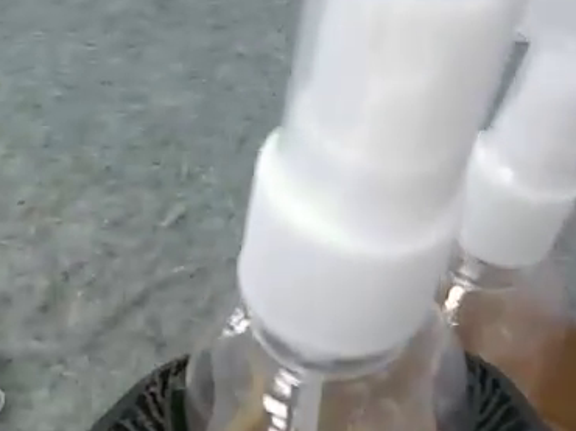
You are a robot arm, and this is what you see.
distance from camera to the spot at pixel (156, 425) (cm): 10.6
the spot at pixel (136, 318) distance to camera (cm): 25.8
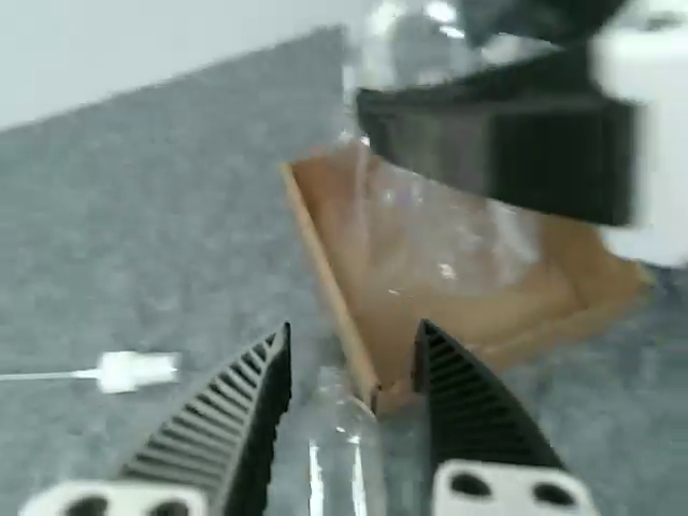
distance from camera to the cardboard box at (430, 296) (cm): 33.1
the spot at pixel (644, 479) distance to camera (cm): 24.9
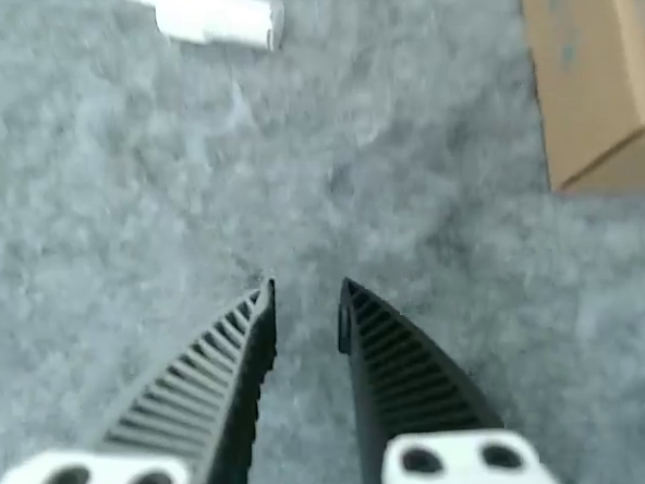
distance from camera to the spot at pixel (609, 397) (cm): 13.5
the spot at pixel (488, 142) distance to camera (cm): 15.6
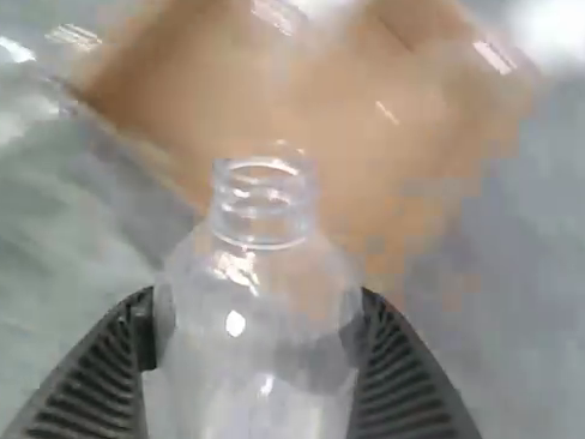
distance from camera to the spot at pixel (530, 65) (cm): 32.8
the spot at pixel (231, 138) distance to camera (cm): 28.8
